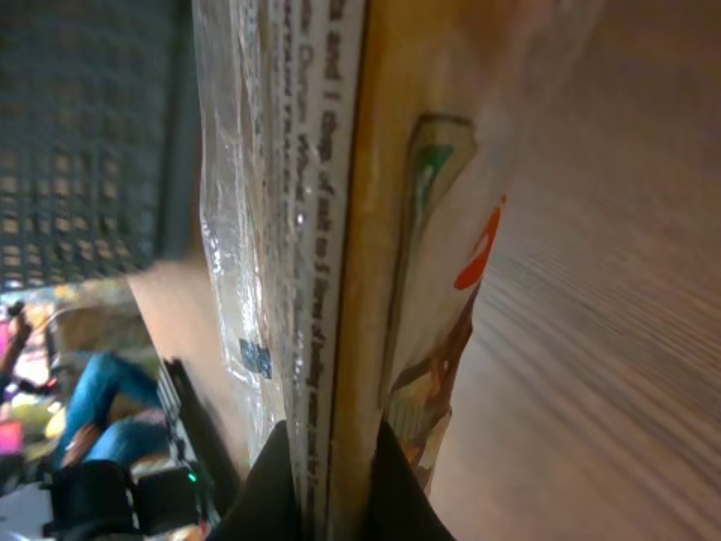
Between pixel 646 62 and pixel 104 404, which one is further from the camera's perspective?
pixel 104 404

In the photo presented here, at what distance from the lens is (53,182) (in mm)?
488

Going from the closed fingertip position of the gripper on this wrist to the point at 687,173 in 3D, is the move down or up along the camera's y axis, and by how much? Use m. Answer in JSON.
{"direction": "up", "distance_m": 0.068}

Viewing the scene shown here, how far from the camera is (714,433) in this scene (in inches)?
6.72

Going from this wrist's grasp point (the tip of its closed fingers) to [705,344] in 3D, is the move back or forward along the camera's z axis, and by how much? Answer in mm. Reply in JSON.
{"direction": "forward", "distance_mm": 77}

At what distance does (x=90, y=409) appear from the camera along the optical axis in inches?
72.10

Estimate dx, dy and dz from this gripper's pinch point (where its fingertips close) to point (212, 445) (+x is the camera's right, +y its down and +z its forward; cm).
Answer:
(-16.3, 16.5, 45.1)

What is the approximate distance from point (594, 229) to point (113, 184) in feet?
1.65

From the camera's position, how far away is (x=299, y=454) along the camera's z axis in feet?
0.22

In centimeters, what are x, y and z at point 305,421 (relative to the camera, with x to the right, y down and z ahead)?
(-0.8, 2.1, 6.6)

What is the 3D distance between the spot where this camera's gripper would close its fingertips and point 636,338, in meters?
0.14

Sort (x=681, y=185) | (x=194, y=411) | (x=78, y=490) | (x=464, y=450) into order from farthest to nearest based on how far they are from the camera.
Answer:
1. (x=194, y=411)
2. (x=78, y=490)
3. (x=464, y=450)
4. (x=681, y=185)

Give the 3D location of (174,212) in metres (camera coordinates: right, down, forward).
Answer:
(-0.227, -0.071, 0.582)

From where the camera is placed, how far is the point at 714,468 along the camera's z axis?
0.562 feet

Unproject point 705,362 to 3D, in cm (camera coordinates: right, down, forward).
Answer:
(11.7, 3.1, 17.2)

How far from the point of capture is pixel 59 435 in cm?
188.6

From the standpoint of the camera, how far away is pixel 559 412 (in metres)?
0.21

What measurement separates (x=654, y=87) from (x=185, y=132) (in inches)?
19.21

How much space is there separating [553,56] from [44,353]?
2565 mm

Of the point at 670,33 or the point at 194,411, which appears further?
the point at 194,411

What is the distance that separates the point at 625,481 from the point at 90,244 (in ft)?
1.80

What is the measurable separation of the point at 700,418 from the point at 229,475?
18.10 inches

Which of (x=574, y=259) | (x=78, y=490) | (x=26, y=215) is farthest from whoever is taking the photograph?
(x=26, y=215)

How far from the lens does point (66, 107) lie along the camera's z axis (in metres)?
0.47

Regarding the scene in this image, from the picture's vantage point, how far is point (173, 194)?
0.57 meters

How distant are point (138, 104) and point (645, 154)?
0.50 metres

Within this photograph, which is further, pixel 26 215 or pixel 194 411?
pixel 194 411
